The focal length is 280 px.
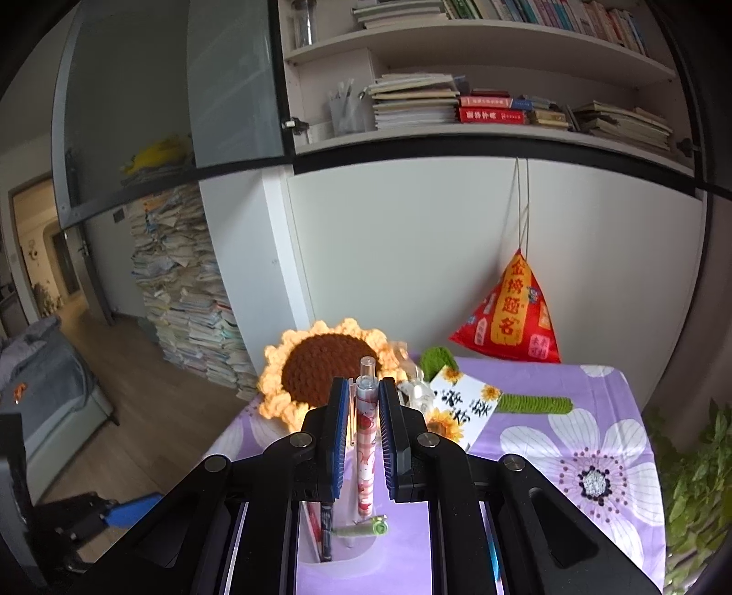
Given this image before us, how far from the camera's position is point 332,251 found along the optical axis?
65.3cm

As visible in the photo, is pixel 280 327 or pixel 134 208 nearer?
pixel 280 327

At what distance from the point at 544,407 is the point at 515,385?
6.1cm

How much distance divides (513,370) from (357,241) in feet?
1.377

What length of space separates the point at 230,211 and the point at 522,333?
2.267 ft

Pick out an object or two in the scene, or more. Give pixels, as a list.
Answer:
- cup (338, 563)
- red-patterned pen (364, 457)

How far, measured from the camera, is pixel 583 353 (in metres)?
0.537

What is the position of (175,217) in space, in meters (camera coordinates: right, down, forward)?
(-0.686, -0.347, 0.821)

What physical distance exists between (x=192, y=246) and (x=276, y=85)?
0.634 m

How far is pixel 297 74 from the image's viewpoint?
0.515 meters

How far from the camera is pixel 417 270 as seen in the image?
60.3 centimetres

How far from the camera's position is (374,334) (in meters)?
0.420

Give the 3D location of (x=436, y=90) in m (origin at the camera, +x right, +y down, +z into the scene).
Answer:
(0.155, -0.470, 0.447)

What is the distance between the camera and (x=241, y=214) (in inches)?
23.94

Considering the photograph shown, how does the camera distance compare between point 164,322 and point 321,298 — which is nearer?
point 321,298

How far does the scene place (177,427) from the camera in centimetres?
98.4

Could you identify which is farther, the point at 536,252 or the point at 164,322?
the point at 164,322

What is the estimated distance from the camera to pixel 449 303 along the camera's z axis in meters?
0.612
